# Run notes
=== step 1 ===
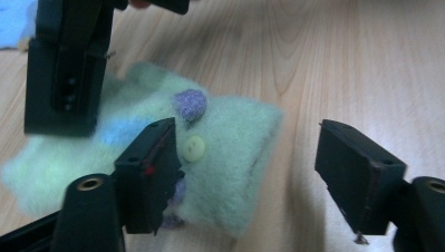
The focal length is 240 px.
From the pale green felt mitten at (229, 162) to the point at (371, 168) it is 49 millimeters.
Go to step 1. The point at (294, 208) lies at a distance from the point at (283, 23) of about 136 millimeters.
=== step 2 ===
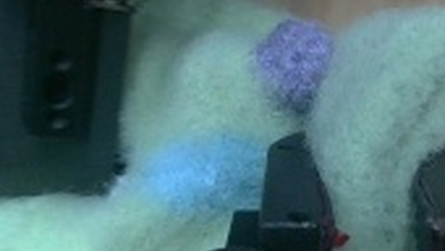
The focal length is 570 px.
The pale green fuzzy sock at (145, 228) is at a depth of 92 millimeters.
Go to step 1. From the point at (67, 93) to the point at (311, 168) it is 114 millimeters.
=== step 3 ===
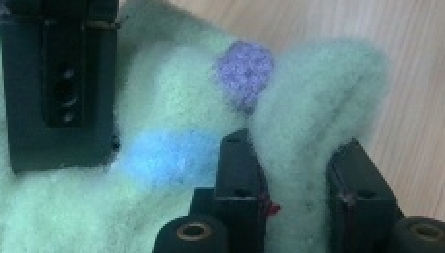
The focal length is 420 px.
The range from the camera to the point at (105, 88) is 89 millimeters.
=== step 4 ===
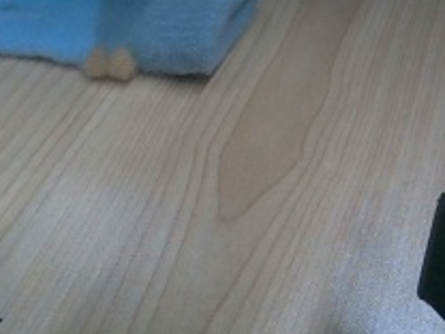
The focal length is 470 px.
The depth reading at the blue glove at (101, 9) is 166 millimeters.
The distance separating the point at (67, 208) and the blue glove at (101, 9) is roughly 78 millimeters.
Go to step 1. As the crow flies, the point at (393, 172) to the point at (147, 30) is 205 millimeters.
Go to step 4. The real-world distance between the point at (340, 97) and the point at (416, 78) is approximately 28 millimeters.
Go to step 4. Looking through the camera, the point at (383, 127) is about 154 millimeters away.
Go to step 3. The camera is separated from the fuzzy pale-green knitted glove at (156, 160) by 95 millimeters.
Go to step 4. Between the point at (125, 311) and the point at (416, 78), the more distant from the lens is the point at (416, 78).
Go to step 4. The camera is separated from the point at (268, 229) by 128 millimeters.
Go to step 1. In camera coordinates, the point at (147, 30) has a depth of 208 millimeters.
